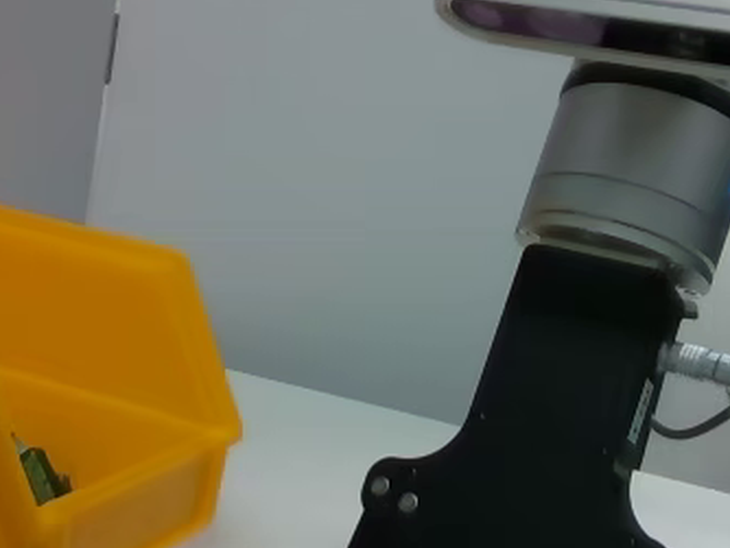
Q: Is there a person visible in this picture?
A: No, there is nobody in view.
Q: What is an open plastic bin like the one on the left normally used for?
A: Storing small parts or items.
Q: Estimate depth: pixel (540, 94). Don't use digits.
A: Eight hundred seventy millimetres
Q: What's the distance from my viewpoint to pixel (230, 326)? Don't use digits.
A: Eight hundred ninety-four millimetres
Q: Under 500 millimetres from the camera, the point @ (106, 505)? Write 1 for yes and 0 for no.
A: 1
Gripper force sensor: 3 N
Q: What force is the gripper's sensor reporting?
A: The gripper's force sensor reports 3 N.
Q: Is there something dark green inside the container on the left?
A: Yes, a small dark green item is inside it.
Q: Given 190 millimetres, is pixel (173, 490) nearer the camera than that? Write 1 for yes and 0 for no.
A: 0
